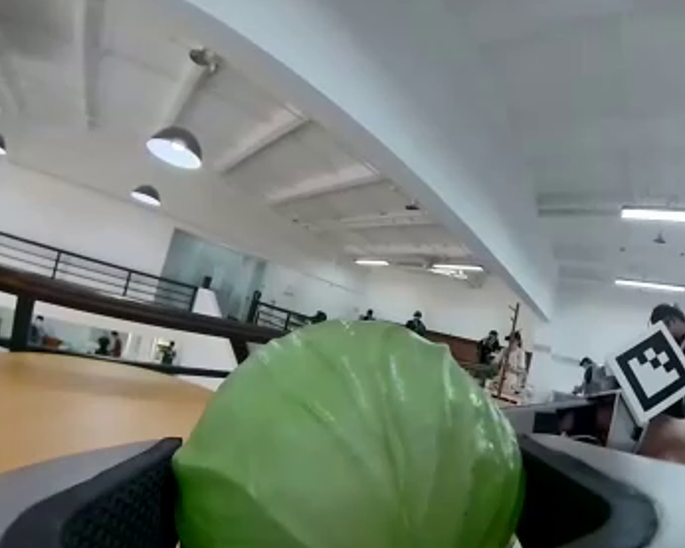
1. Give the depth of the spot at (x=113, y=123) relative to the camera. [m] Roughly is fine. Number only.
4.6
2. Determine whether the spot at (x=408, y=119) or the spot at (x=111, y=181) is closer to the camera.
spot at (x=408, y=119)
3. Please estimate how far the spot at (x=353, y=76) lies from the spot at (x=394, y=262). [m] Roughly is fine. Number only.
5.8
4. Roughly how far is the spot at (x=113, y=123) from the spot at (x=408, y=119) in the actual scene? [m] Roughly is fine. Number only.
5.8
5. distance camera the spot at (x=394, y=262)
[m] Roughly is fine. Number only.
7.1
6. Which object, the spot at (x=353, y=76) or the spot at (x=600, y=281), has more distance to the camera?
spot at (x=600, y=281)
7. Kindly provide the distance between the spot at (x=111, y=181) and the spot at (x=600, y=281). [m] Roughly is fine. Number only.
10.0
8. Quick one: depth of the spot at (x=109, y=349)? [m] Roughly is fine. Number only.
5.2
